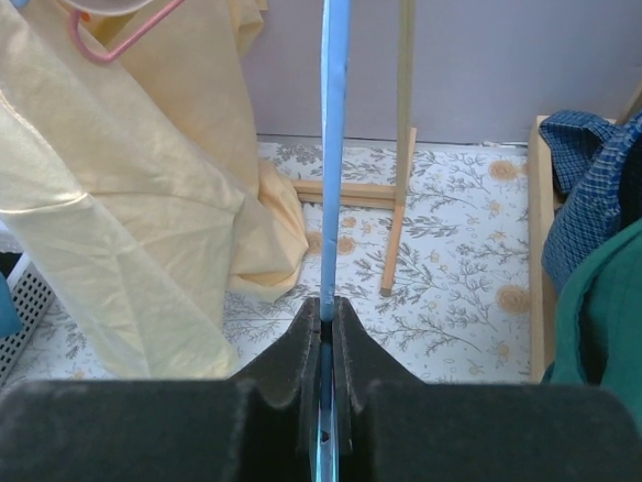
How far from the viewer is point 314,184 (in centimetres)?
60.4

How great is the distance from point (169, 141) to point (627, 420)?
31.3cm

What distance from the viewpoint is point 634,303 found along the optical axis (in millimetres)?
174

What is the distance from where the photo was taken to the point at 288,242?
0.547 metres

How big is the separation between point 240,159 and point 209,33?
0.136m

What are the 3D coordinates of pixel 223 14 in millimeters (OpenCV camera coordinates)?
(-97, -226, 438)

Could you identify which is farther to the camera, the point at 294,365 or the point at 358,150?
the point at 358,150

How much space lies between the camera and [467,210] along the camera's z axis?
58.8 centimetres

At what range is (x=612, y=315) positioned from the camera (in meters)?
0.187

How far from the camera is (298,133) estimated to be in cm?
72.1

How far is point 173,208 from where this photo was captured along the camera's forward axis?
1.062 ft

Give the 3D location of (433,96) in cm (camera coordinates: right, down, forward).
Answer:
(16.0, -20.5, 61.1)

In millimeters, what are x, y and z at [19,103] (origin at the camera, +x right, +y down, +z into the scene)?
(-144, -65, 210)

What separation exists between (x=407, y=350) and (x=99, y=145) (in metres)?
0.381

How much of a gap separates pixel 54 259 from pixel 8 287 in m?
0.300

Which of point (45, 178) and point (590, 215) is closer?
point (45, 178)

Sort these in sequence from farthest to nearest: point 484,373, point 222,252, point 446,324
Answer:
point 446,324, point 484,373, point 222,252

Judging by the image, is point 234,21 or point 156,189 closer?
point 156,189

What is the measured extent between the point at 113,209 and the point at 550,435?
0.291 meters

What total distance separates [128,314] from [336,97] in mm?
240

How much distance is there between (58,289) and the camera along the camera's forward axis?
0.851 ft

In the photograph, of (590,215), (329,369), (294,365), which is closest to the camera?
(294,365)

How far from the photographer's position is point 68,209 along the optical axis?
0.719 ft
